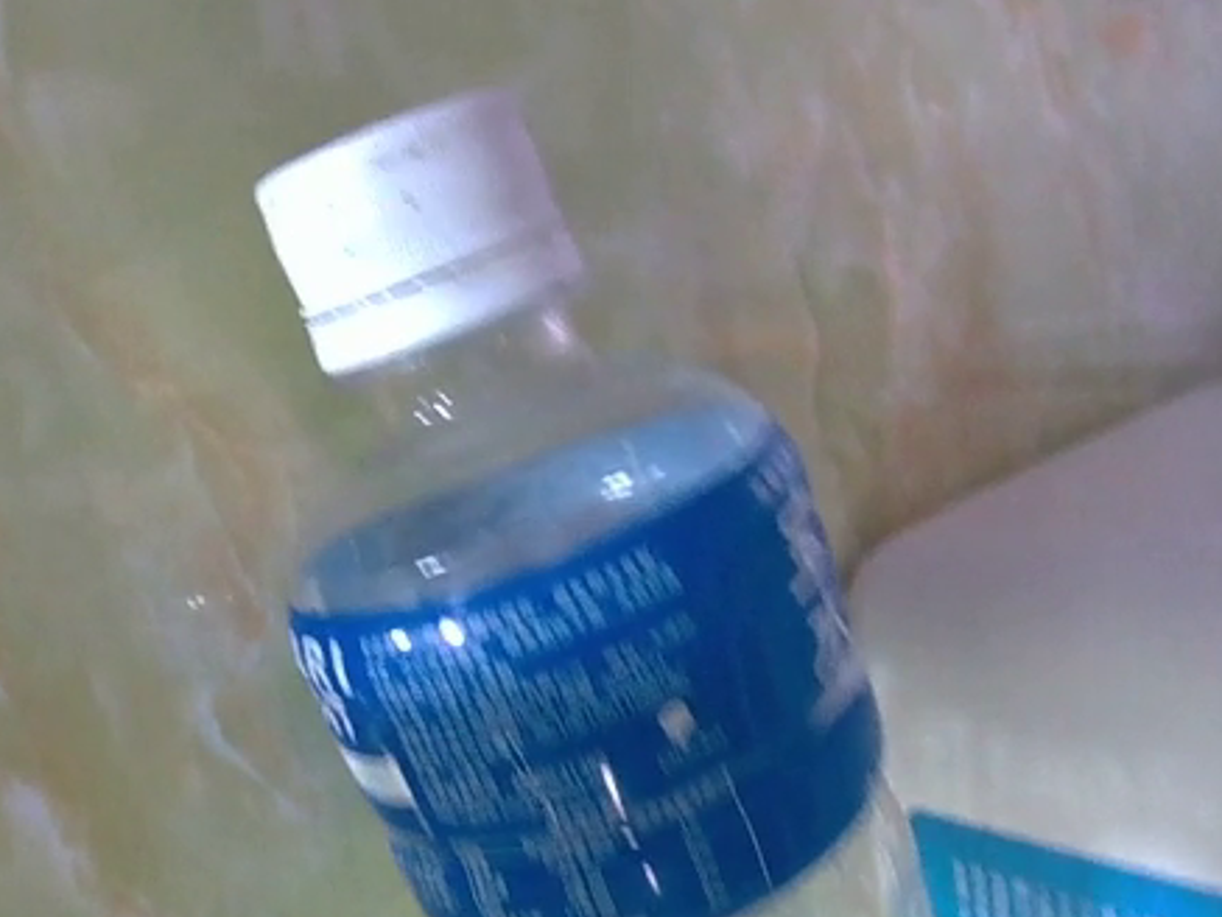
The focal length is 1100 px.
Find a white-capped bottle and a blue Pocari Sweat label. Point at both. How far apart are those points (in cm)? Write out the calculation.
White-capped bottle: pixel (577, 658), depth ≈ 11.1 cm
Blue Pocari Sweat label: pixel (608, 747), depth ≈ 11.4 cm
Difference in the image plane ≈ 1.0 cm
Depth difference = 11.4 − 11.1 = 0.3 cm
Straight-line distance = √(difference in the image plane² + depth difference²) = √(1.0² + 0.3²) = 1.0 cm
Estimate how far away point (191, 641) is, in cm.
14.0
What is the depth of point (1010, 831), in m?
0.190
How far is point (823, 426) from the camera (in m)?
0.215
